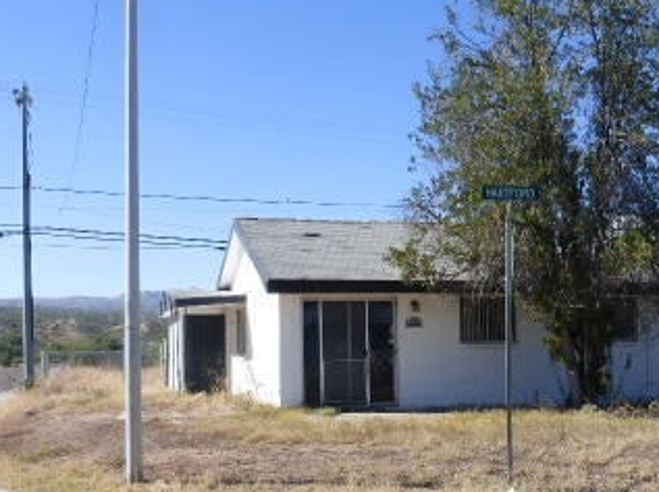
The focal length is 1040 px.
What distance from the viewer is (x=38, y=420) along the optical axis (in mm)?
20321

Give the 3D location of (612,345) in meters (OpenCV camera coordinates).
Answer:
(5.39, 1.89, 19.42)

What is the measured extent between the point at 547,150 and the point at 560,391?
19.1 feet

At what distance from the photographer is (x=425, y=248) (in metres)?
18.6

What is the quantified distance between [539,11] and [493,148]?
7.88 feet

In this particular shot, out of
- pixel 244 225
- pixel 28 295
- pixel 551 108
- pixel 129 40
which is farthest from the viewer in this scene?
pixel 28 295

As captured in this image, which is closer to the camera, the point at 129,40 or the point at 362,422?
the point at 129,40

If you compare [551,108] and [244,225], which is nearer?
[551,108]

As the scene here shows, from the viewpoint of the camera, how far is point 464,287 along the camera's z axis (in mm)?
18656

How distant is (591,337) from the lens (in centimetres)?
1783

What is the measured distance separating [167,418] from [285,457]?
22.1ft

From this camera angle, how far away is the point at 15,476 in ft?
41.1

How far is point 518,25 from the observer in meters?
17.0

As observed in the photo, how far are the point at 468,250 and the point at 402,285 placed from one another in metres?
2.52

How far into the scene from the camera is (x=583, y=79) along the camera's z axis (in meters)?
16.7

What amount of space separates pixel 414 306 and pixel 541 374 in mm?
2912

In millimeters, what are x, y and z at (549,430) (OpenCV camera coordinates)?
(3264, 2743, 15116)

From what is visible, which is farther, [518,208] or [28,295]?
[28,295]

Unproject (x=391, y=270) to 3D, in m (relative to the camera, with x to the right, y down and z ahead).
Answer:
(1.20, 0.48, 19.98)

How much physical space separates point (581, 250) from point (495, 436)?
3936mm

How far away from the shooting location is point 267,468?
1255 cm

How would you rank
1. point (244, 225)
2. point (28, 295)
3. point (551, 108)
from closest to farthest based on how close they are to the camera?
1. point (551, 108)
2. point (244, 225)
3. point (28, 295)

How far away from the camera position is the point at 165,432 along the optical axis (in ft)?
55.7
